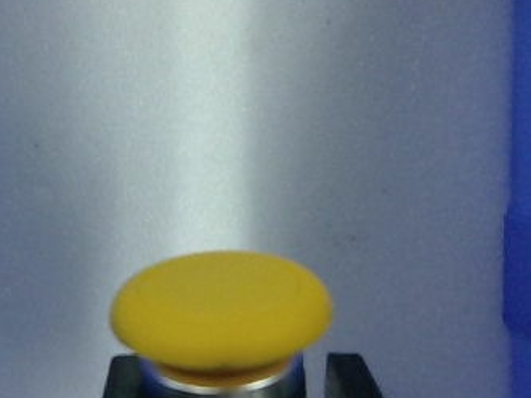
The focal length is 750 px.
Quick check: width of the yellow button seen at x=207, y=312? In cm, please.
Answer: 4.3 cm
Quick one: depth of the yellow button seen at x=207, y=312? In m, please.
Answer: 0.139 m
